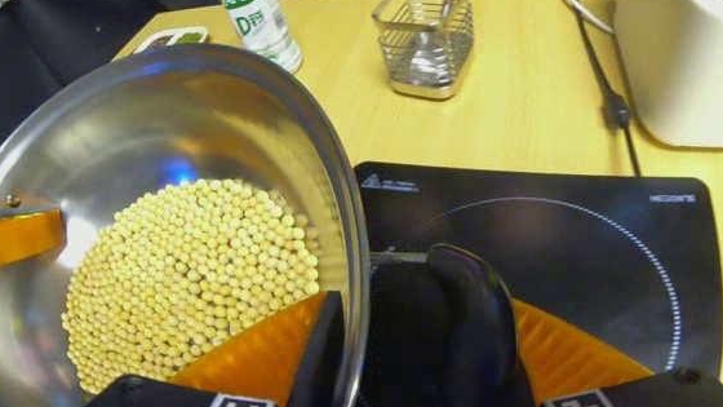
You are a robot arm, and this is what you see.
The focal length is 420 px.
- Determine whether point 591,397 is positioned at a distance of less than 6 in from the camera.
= yep
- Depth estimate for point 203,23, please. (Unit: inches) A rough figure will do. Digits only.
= 26
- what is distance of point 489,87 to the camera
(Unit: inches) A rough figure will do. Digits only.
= 16
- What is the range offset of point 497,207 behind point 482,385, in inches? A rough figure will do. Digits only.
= 7
